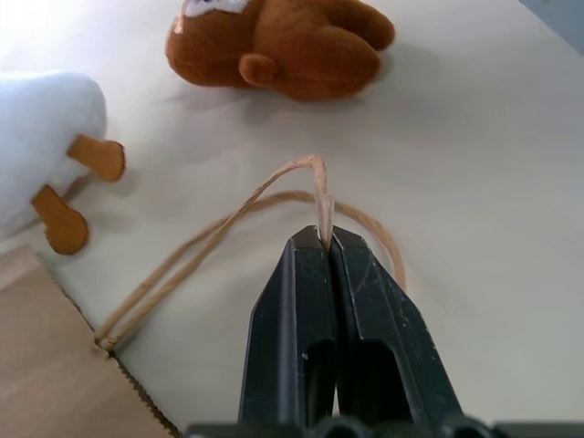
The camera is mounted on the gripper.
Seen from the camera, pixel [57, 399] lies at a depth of 116 mm.
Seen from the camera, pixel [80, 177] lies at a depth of 189 mm.
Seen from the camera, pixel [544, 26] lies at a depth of 169 mm.
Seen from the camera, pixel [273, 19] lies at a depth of 158 mm.
